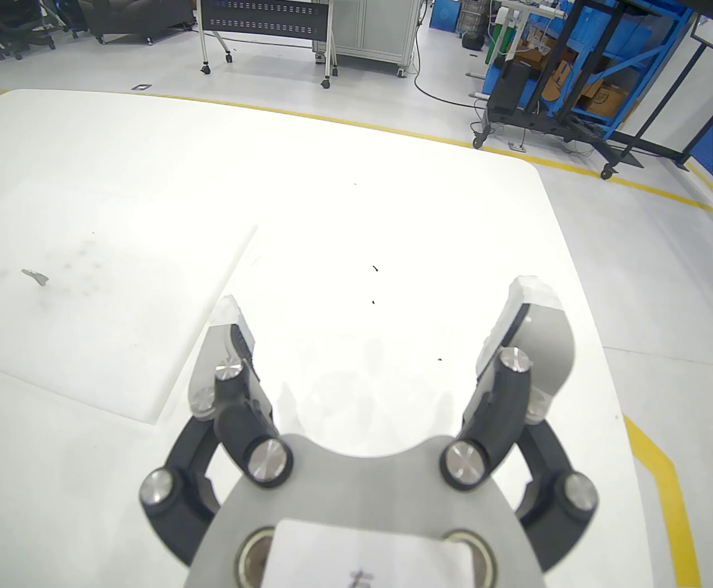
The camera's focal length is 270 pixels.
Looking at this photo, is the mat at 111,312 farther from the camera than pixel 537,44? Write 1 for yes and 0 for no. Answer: 0
